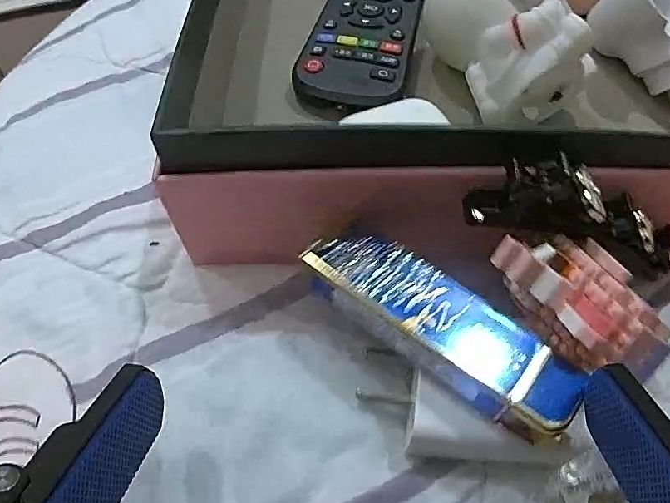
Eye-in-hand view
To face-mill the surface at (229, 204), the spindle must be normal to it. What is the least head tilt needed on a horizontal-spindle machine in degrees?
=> 3°
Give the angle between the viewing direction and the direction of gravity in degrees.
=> 30°
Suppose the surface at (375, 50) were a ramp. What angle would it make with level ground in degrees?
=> 5°
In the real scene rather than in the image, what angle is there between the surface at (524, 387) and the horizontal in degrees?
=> 1°
